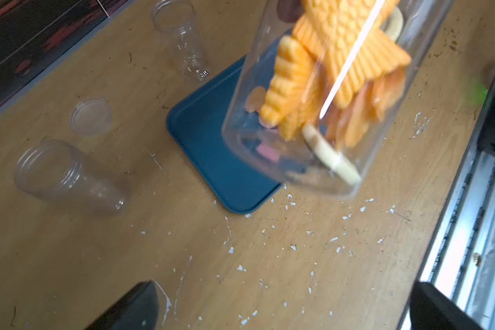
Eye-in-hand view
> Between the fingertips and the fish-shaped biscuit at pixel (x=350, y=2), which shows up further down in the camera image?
the fingertips
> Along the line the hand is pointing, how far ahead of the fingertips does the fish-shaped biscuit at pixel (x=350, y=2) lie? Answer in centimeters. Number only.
3.2
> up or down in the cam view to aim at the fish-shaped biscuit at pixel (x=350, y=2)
up
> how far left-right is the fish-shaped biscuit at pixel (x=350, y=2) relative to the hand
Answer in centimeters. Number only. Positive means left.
-2.3
